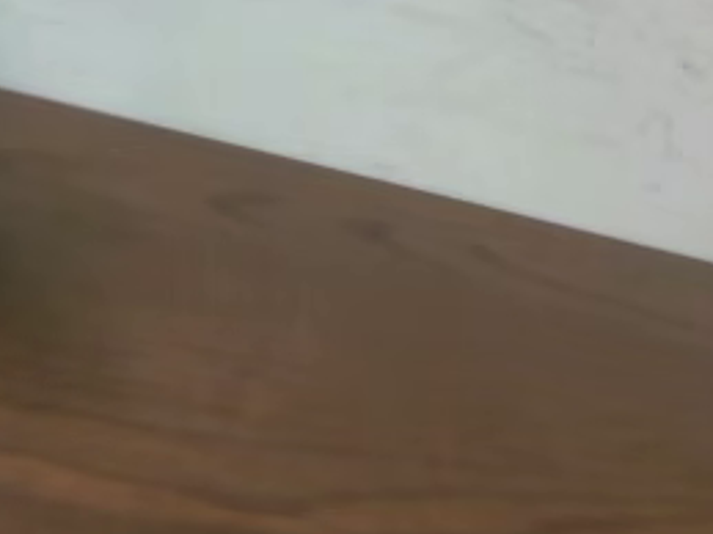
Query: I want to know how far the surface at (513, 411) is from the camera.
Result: 17.0 in.
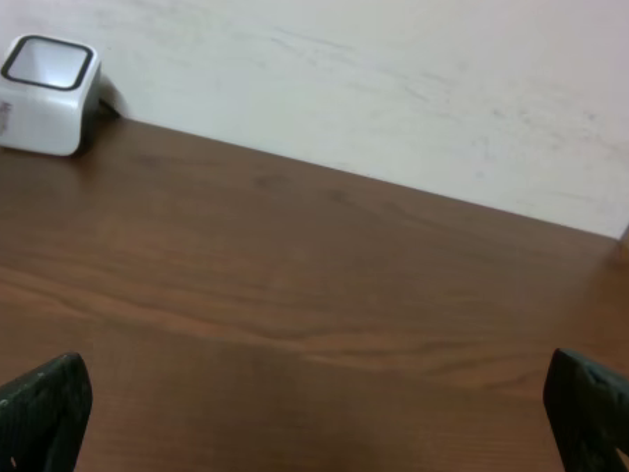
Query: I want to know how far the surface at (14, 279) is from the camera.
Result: 12.2 in.
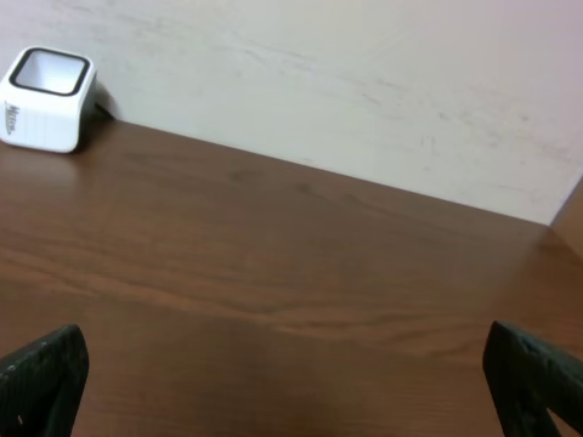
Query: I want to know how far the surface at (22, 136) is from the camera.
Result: 16.9 in.
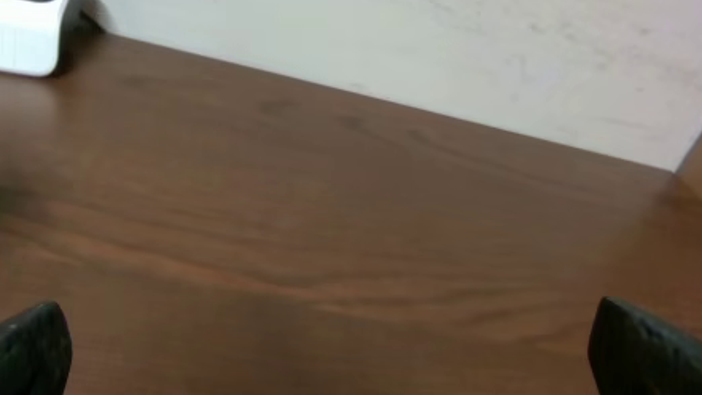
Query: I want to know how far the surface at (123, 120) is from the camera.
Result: 16.8 in.
